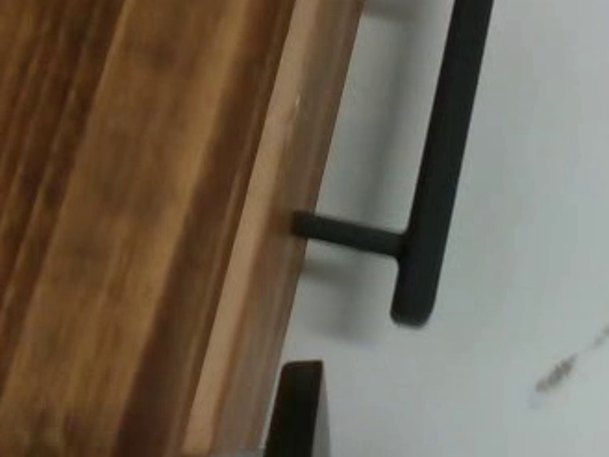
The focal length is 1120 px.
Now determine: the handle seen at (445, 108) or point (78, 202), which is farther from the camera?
the handle seen at (445, 108)
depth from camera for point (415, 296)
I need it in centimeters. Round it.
It's 39 cm away.
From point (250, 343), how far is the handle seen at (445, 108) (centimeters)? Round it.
My estimate is 12 cm.
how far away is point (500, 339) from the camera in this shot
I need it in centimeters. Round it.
44 cm.
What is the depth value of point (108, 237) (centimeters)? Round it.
Roughly 33 cm from the viewpoint.
